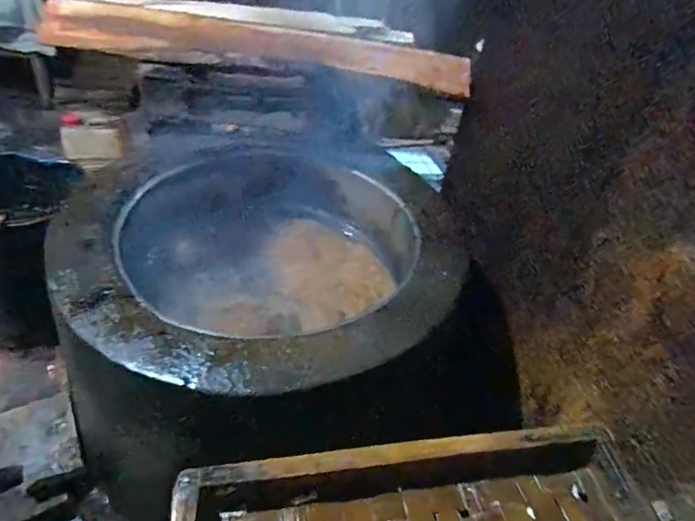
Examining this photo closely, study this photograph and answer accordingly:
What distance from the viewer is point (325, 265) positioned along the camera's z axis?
1.442 meters

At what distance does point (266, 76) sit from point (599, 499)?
1471 millimetres

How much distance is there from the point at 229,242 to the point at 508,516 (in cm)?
112.4

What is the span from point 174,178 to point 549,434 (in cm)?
121.4

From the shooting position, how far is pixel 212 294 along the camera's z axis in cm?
139.0

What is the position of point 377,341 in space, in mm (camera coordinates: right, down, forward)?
(61, 164, 913)

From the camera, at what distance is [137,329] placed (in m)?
0.895

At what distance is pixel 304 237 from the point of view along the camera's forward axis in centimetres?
148.7

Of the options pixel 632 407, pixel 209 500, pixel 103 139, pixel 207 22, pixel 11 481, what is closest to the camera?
pixel 209 500

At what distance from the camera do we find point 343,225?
1.489 meters

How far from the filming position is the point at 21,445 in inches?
45.57

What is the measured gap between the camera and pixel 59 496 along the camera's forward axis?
114.9cm

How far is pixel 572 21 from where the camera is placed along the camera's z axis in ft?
3.889

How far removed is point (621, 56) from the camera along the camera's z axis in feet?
3.384

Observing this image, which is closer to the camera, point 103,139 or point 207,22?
point 207,22

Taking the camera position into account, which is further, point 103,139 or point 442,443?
point 103,139

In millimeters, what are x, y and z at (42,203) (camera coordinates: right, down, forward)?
(-888, -165, 1308)

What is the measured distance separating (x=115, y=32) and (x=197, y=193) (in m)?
0.645

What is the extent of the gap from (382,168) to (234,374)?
1.009m

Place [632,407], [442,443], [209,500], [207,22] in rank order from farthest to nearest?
1. [207,22]
2. [632,407]
3. [442,443]
4. [209,500]

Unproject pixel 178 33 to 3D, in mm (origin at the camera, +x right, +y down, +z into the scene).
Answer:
(-568, -762, 1506)

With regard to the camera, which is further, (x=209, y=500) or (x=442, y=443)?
(x=442, y=443)

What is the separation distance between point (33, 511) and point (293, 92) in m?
1.406
